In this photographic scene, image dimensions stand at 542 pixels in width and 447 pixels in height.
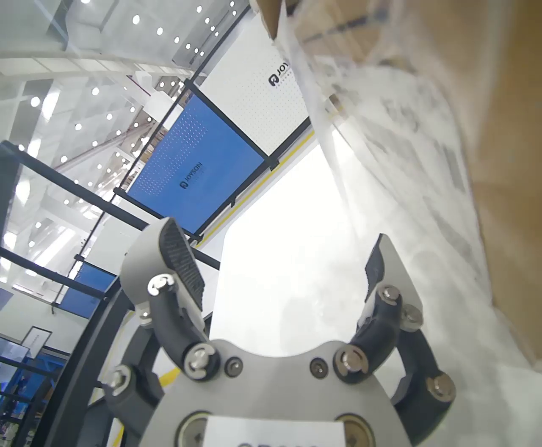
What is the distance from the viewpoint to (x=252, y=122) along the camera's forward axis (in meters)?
2.26

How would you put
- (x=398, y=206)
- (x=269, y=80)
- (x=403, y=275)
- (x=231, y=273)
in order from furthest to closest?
(x=269, y=80), (x=231, y=273), (x=398, y=206), (x=403, y=275)

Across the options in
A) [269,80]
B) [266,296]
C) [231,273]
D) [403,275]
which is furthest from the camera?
[269,80]

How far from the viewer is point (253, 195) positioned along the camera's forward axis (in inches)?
96.71

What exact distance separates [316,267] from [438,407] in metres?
0.16

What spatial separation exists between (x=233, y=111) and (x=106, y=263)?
2.45 m

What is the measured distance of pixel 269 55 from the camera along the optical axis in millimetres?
1911

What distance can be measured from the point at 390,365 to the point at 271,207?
0.28 metres

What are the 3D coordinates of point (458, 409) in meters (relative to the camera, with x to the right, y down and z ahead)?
(0.094, 0.095, 0.090)

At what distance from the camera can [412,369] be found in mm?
69

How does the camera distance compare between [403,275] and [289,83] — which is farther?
[289,83]

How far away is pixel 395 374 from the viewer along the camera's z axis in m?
0.12

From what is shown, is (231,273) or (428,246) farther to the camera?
(231,273)

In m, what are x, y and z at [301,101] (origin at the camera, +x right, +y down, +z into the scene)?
(0.284, -1.362, 2.210)

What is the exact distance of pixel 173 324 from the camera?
2.60 inches

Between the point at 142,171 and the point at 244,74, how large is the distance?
1599 mm

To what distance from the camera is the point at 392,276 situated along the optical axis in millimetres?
95

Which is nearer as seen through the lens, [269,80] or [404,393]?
[404,393]

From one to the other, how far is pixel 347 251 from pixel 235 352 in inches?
6.27

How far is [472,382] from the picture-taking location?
9.2 centimetres

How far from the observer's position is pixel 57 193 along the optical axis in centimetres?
284.8

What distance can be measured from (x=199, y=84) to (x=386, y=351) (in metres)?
2.58

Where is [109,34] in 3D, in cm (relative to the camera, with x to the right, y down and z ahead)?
(-292.3, -332.2, 317.2)
